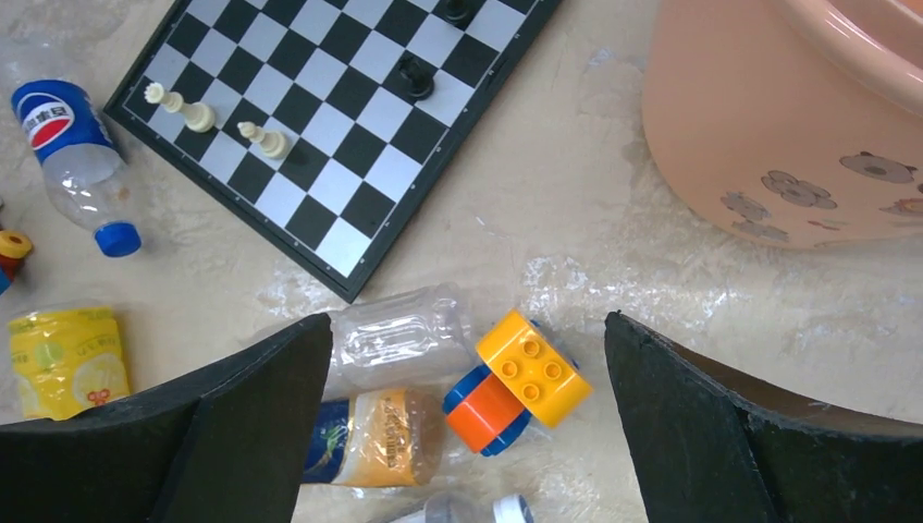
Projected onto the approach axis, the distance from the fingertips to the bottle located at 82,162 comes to 26.3 cm.
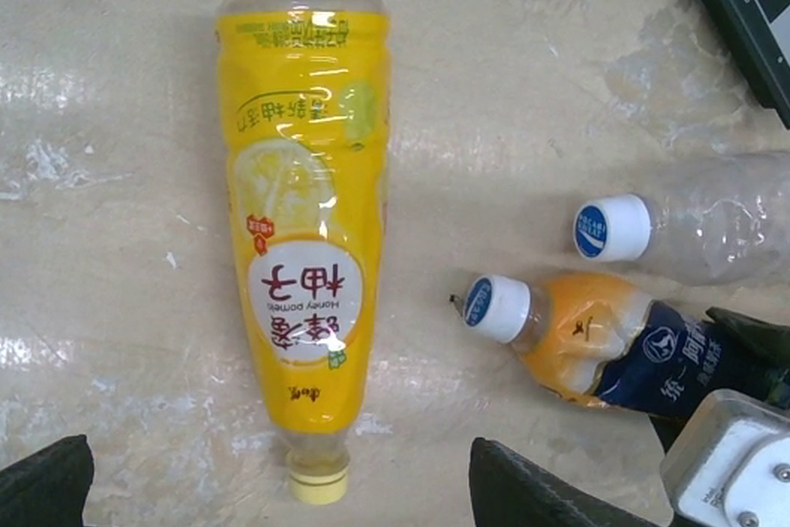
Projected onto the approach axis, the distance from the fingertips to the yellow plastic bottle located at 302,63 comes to 13.8 cm.
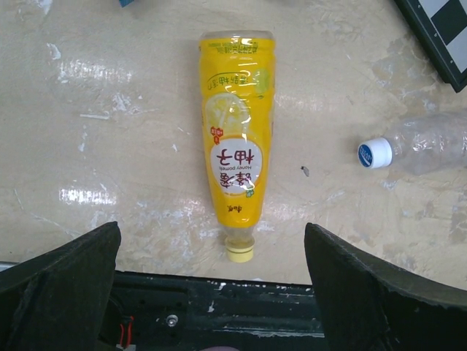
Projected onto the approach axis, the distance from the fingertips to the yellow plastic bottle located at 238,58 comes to 15.3 cm.
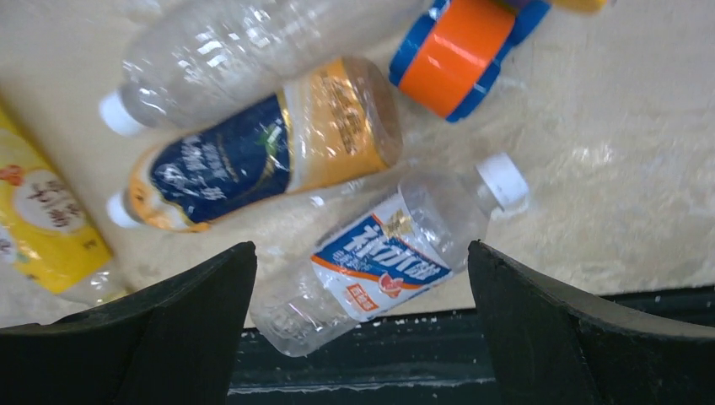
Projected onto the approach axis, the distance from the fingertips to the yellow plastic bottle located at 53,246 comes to 9.0 cm.
